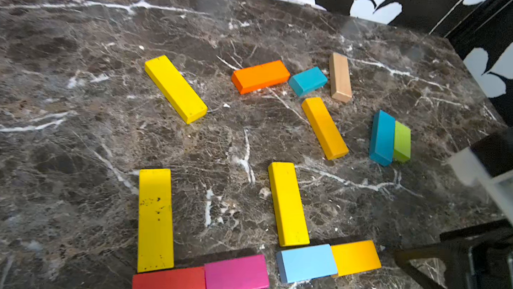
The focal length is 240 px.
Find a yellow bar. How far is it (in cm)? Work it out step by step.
Pixel: (180, 94)
Endpoints: (153, 59), (198, 117)
Span in pixels = sqrt((198 - 153)^2 + (117 - 59)^2) = 73 px
True span ≈ 9.4 cm
Distance = focal length * true span / span in pixels = 240 * 9.4 / 73 = 30.9 cm
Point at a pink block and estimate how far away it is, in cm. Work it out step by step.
Pixel: (235, 276)
Endpoints: (206, 282), (267, 271)
Span in pixels = sqrt((267 - 206)^2 + (282 - 271)^2) = 62 px
True span ≈ 5.9 cm
Distance = focal length * true span / span in pixels = 240 * 5.9 / 62 = 22.8 cm
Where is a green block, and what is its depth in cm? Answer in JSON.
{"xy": [403, 132], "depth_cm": 38.7}
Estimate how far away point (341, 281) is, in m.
0.263
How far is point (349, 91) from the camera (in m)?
0.393
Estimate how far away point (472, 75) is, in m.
0.585
